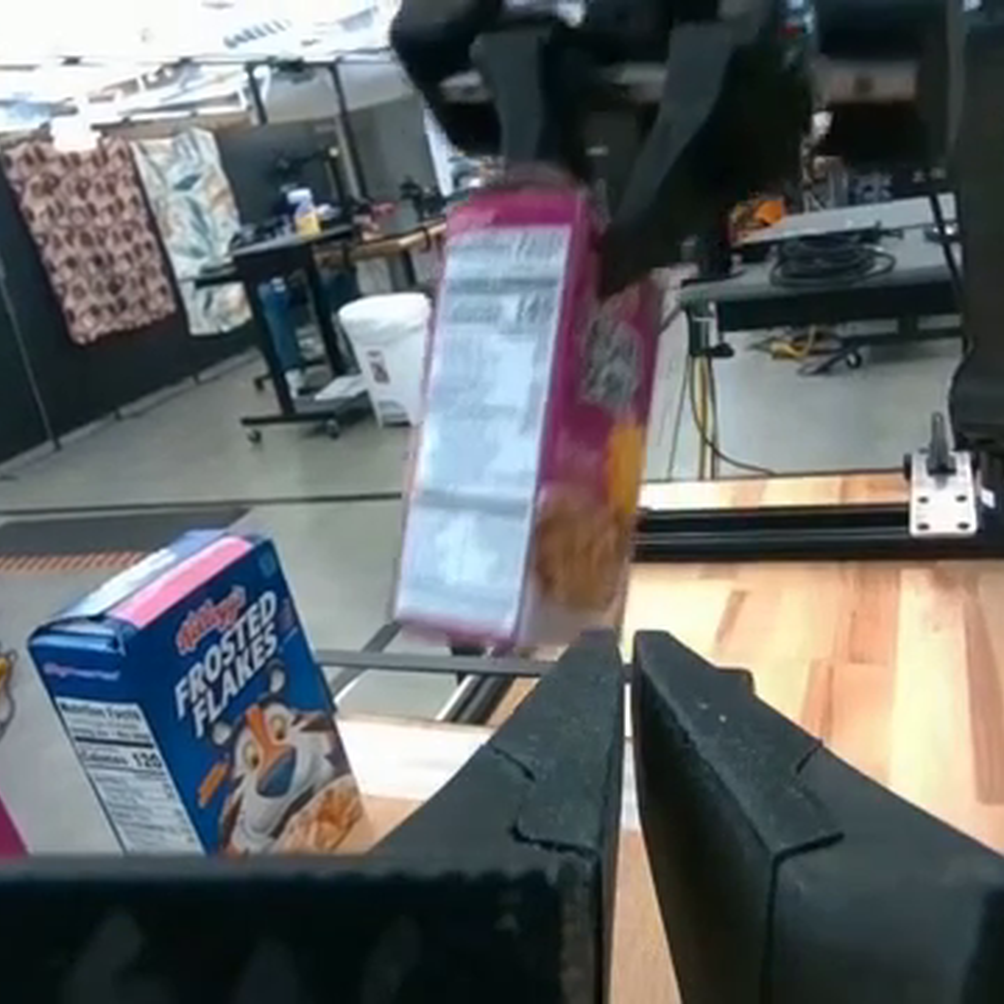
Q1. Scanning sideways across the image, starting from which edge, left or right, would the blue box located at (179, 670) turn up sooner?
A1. Left.

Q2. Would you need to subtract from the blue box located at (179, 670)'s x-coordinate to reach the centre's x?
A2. No.

